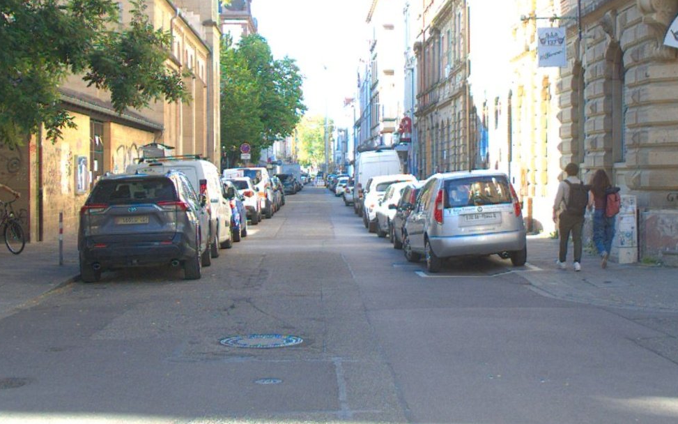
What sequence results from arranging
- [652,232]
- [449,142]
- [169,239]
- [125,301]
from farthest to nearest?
[449,142], [652,232], [169,239], [125,301]

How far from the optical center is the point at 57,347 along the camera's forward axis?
10420 mm

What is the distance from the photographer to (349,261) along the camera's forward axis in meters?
21.4

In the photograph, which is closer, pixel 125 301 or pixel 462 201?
pixel 125 301

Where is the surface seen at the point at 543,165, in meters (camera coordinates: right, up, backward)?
(5.22, 1.12, -28.63)

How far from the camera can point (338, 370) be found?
353 inches

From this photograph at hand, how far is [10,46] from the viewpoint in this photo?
17263 mm

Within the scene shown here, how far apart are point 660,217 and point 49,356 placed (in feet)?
38.9

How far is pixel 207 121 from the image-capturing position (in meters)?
69.3

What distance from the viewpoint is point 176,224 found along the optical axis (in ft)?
55.9

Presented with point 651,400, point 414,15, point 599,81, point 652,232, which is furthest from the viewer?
point 414,15

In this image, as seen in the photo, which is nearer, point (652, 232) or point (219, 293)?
point (219, 293)

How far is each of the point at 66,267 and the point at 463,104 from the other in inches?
984

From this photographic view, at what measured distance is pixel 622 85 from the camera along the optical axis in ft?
71.2

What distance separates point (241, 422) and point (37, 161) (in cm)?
2061

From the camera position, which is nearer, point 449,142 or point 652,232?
point 652,232

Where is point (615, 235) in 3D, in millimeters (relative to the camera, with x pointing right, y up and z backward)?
(4547, -365, -18491)

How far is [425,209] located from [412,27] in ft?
157

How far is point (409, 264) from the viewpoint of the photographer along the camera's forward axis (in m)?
20.7

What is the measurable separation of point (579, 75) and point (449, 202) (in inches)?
303

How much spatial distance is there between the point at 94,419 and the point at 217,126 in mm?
64589

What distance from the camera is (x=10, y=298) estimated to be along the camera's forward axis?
15128mm

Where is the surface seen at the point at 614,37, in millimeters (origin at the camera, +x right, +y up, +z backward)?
(5109, 3085, -20771)
